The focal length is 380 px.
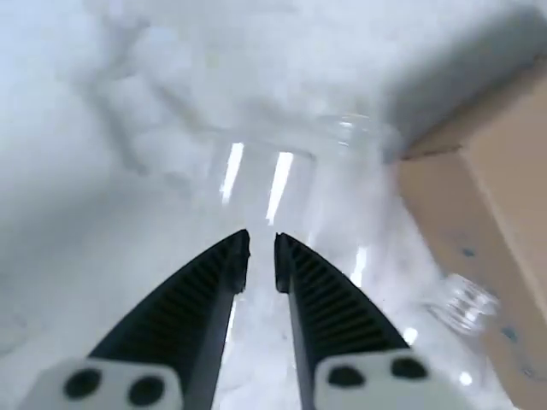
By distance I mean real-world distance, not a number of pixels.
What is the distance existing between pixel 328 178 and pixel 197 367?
0.417ft

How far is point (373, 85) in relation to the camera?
0.205 m

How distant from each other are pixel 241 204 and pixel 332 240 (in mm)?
49

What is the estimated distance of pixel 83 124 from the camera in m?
0.167

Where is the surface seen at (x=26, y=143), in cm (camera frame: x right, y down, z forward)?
(-10.7, -2.6, 16.1)

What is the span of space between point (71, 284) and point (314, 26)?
6.60 inches

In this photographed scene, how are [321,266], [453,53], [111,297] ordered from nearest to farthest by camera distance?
[321,266], [111,297], [453,53]

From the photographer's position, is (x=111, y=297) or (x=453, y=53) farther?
(x=453, y=53)

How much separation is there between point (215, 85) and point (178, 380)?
0.140m

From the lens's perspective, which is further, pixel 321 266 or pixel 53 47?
pixel 53 47

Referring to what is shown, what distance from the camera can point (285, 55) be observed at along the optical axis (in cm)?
19.3

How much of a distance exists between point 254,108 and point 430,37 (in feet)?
0.372

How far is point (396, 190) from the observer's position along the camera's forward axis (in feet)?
0.672

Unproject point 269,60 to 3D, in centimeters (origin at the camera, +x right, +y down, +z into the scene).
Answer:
(-0.6, -7.2, 19.1)

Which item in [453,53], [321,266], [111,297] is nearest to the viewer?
[321,266]

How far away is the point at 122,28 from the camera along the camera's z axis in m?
0.174

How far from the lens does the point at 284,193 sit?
7.40 inches

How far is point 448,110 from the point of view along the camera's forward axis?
218 millimetres

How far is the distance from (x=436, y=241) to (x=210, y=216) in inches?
4.61

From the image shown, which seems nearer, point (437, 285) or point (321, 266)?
point (321, 266)

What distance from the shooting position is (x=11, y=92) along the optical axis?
0.161 metres

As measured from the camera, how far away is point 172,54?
0.586 feet

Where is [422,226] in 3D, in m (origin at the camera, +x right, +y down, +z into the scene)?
(0.075, 0.011, 0.205)
